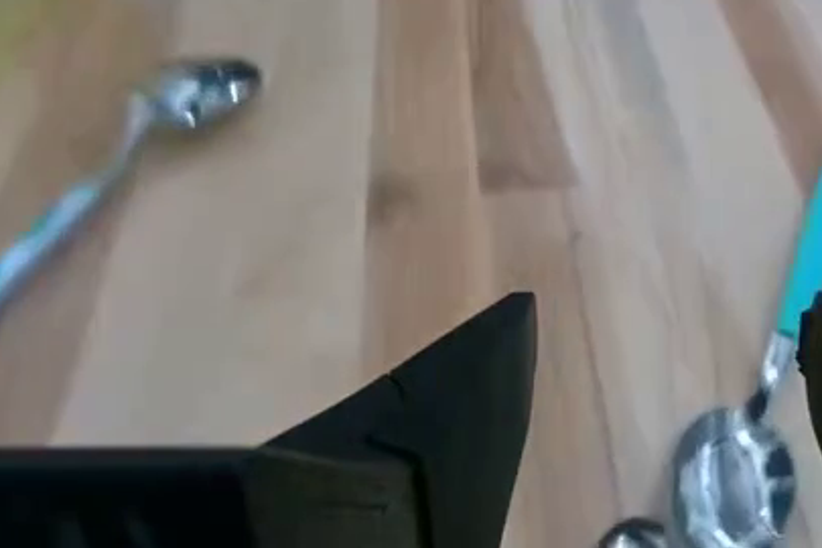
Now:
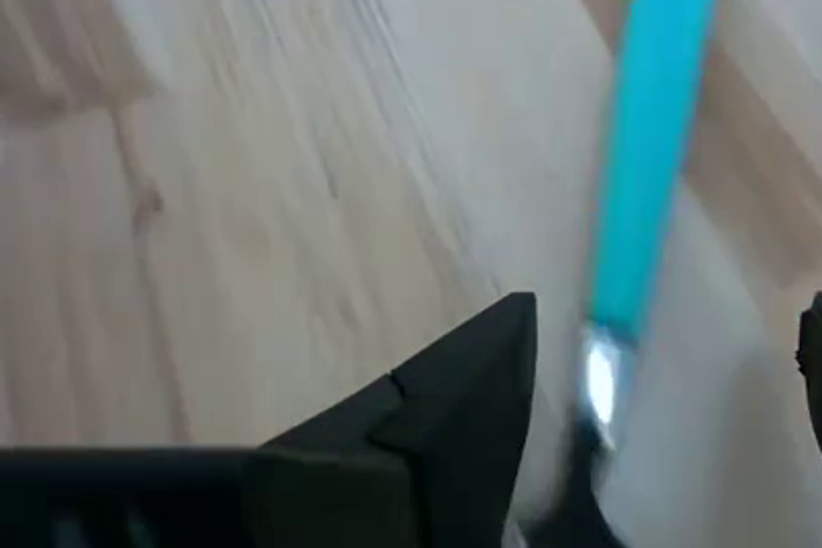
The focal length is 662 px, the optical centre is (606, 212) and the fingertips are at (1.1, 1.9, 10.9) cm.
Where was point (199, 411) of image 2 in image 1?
[600, 351]
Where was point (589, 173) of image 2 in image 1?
[784, 265]
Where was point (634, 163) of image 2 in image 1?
[811, 263]
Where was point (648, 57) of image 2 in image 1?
out of view
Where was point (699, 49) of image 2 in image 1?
out of view
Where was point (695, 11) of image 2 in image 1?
out of view
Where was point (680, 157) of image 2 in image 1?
out of view
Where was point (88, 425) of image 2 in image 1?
[555, 353]
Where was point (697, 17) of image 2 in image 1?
out of view
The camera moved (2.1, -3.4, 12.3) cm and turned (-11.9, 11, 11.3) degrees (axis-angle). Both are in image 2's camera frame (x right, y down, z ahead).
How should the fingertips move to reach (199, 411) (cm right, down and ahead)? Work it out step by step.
In image 1: (600, 351)
Lens distortion: small
With the camera's turn undone = (600, 351) rotated by (11.9, -11, -11.3) degrees = (487, 224)
Parallax in x = 487 - 199 = 288 px
Pixels from centre = 487 - 606 = -119 px
Depth = (focal length · move right - pixels from centre · move ahead) / parallax = (662 · 2.1 - (-119) · 12.3) / 288 = (1390.2 - (-1463.7)) / 288 = 2853.9 / 288 = 9.9 cm
Right of the camera = (x - centre x) · depth / focal length = (199 - 606) · 9.9 / 662 = -6.1 cm
Down from the camera = (y - centre y) · depth / focal length = (411 - 212) · 9.9 / 662 = 3.0 cm
From the fingertips = (right, down, depth) - fingertips = (-6.1, 3.0, 9.9) - (1.1, 1.9, 10.9) = (-7.2, 1.1, -1.0) cm
If I closed now, would that point be between the fingertips? no
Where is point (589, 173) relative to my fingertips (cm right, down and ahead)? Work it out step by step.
In image 1: (784, 265)
Lens distortion: small
With the camera's turn undone = (784, 265) rotated by (11.9, -11, -11.3) degrees = (648, 105)
Parallax in y = 105 - 173 = -68 px
Pixels from centre = 105 - 212 = -107 px
Depth = (focal length · move down - pixels from centre · move ahead) / parallax = (662 · (-3.4) - (-107) · 12.3) / (-68) = (-2250.8 - (-1316.1)) / (-68) = -934.7 / (-68) = 13.7 cm
Right of the camera = (x - centre x) · depth / focal length = (589 - 606) · 13.7 / 662 = -0.4 cm
Down from the camera = (y - centre y) · depth / focal length = (173 - 212) · 13.7 / 662 = -0.8 cm
From the fingertips = (right, down, depth) - fingertips = (-0.4, -0.8, 13.7) - (1.1, 1.9, 10.9) = (-1.5, -2.7, 2.8) cm
If I closed now, would that point be between the fingertips? no
